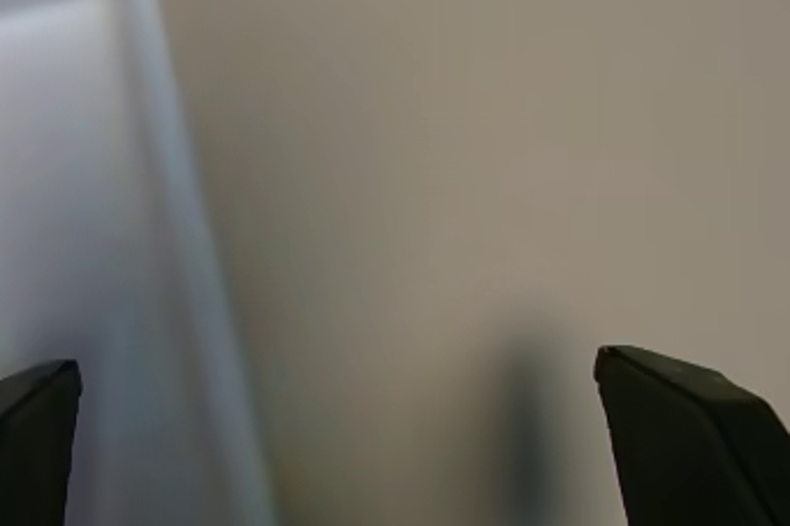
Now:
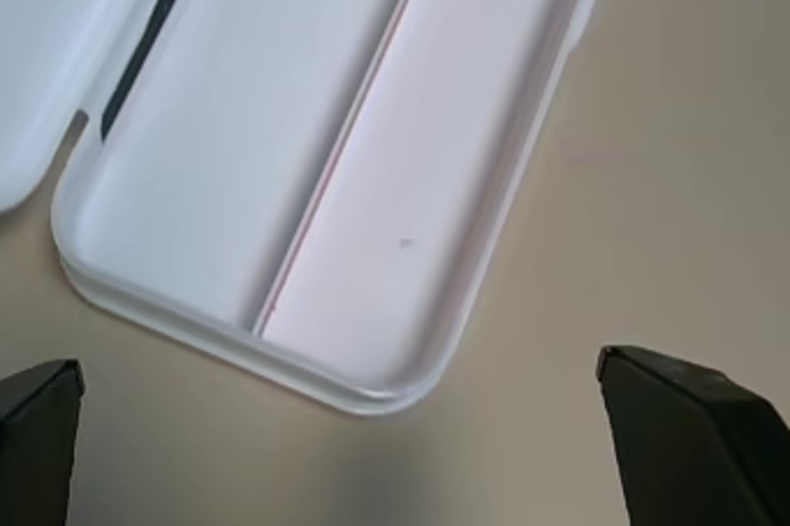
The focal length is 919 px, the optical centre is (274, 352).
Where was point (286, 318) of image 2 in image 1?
out of view
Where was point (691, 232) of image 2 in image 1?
out of view
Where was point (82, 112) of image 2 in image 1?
out of view
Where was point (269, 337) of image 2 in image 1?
out of view
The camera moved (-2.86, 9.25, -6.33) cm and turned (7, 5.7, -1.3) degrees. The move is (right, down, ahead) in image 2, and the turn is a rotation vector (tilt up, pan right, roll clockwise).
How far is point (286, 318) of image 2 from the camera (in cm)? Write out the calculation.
Same point in image 1: out of view, so can't triangulate
Depth: about 19.3 cm
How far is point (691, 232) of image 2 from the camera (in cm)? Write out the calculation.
Same point in image 1: out of view, so can't triangulate
Depth: about 20.8 cm
